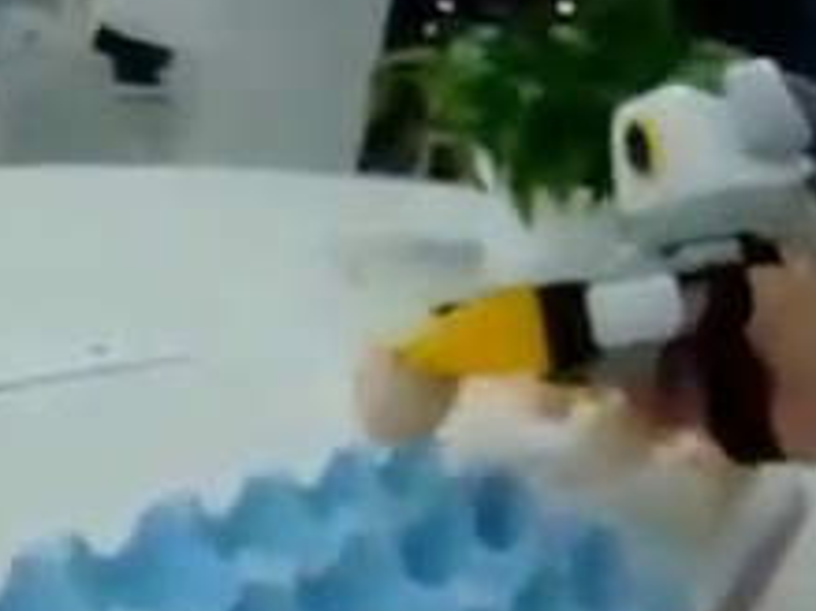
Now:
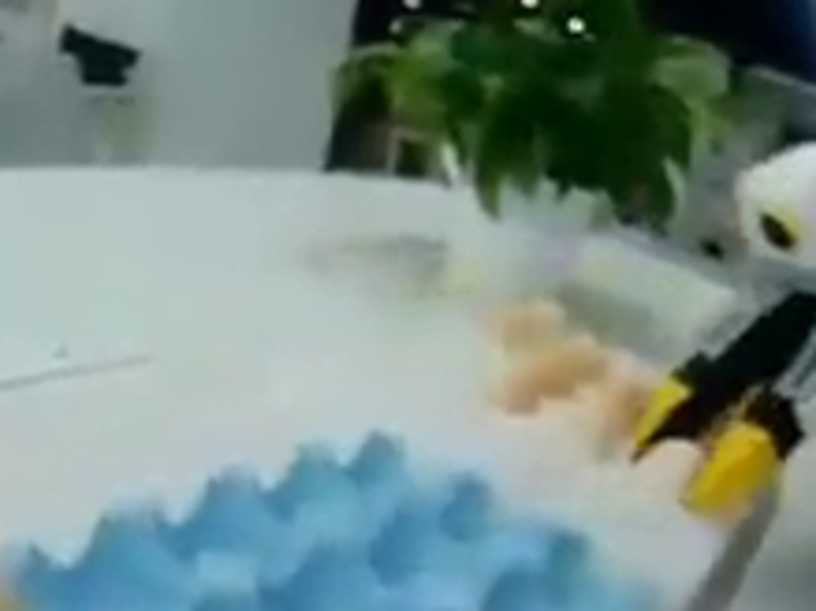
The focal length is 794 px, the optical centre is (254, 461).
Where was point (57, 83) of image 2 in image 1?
[91, 82]
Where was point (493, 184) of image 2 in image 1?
[528, 190]
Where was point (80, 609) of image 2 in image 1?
[123, 600]
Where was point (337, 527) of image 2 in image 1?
[373, 526]
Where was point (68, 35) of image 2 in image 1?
[102, 34]
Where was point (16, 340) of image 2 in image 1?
[55, 337]
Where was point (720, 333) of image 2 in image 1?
moved
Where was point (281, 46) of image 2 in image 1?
[314, 48]
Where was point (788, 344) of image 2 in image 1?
moved
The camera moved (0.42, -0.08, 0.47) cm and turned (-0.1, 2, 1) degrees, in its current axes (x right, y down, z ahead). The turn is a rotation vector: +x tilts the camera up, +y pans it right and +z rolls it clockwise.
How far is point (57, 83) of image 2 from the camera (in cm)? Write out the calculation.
Match in image 1: (91, 82)
Lens distortion: too large to triangulate
Depth: about 178.2 cm
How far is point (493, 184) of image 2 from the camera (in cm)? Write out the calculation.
Match in image 1: (528, 190)
Lens distortion: too large to triangulate
Depth: about 67.4 cm
